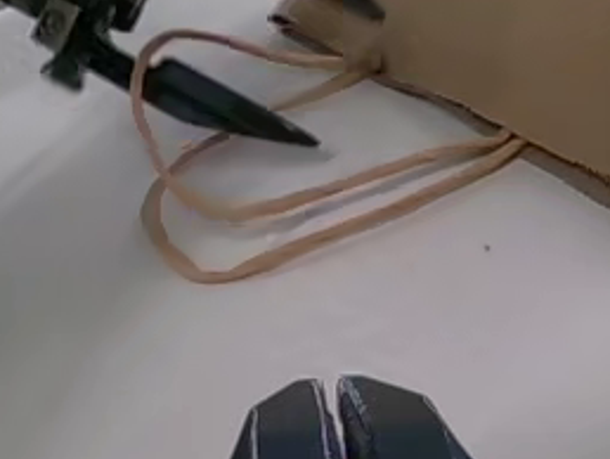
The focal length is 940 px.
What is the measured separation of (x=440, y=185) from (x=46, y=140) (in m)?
0.157

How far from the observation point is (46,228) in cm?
29.9

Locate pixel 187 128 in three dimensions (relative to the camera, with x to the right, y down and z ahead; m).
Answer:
(-0.040, -0.033, 0.324)

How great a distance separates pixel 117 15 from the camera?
0.292 meters

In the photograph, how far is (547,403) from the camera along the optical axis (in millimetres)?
198

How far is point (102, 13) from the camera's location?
285mm

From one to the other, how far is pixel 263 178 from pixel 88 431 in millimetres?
101

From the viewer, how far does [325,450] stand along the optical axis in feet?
0.252

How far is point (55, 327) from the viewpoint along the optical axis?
0.852 feet

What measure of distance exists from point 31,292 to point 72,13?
83 mm

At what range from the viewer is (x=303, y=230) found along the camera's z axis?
26.5 cm

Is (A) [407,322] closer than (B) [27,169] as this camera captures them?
Yes

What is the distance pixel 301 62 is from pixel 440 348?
151 millimetres

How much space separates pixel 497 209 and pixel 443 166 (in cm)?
2.7

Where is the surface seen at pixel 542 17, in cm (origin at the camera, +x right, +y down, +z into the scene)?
(6.8, -6.0, 28.0)

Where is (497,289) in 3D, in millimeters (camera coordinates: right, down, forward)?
(46, 15, 228)

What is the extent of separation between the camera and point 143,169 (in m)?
0.312

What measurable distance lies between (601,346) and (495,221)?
0.174 feet

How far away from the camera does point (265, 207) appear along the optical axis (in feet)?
0.914
